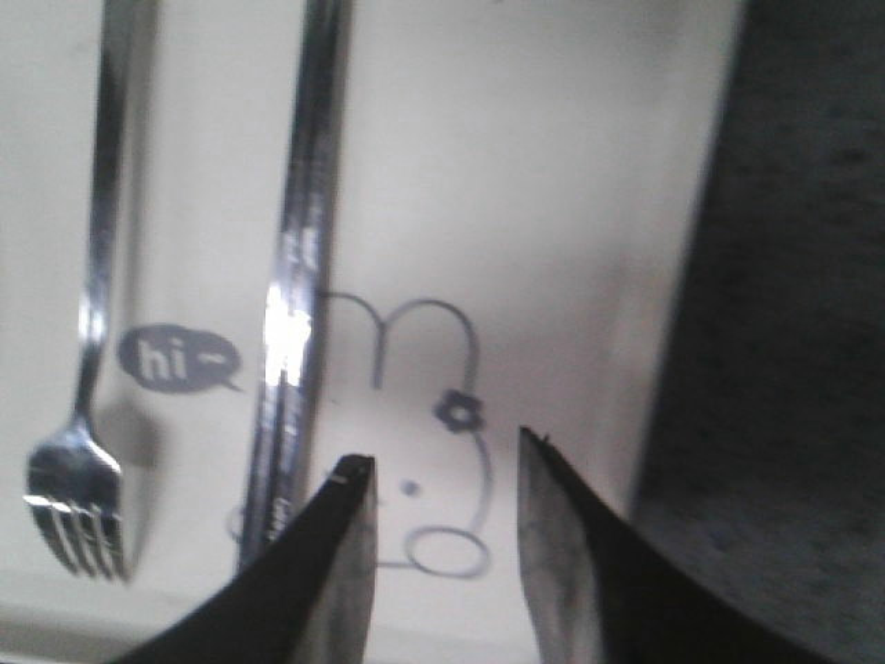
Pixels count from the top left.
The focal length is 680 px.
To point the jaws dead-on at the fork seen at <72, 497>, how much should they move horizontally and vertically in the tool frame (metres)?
left 0.090 m, down 0.027 m
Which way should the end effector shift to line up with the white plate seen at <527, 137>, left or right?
right
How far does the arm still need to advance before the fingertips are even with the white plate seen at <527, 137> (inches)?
2.2 in
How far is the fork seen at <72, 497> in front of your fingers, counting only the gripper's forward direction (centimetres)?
3.9 cm
